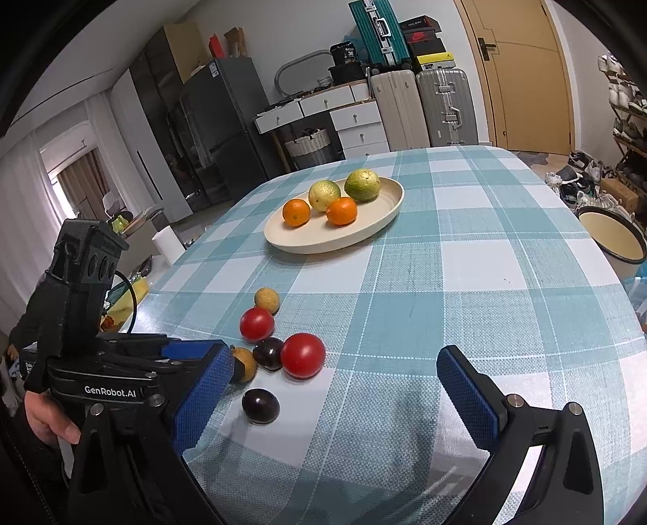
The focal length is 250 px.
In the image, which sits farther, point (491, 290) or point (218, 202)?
point (218, 202)

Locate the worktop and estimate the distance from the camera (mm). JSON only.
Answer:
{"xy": [464, 250], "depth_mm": 249}

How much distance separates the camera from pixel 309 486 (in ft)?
0.404

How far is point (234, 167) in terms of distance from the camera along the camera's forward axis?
7.498 feet

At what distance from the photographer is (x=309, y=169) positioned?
2.334 feet

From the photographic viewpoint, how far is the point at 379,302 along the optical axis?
0.231 m

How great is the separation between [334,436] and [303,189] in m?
0.535

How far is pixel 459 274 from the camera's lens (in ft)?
0.747

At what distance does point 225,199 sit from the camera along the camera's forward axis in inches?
108.79

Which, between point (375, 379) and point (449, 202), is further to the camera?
point (449, 202)

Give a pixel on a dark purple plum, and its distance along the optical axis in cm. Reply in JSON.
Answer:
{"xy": [260, 405], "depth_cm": 15.8}

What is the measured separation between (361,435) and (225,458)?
0.116 m

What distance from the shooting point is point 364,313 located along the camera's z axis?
22.7cm

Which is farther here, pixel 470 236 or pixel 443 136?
pixel 443 136

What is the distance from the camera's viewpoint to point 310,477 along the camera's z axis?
0.128 meters

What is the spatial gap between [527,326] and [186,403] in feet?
0.778

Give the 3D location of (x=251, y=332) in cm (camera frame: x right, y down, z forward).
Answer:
(-7.8, 5.0, 22.1)

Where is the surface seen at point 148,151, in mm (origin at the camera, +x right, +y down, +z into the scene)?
(-2607, -1797, 2383)

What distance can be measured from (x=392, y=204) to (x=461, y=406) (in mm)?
325
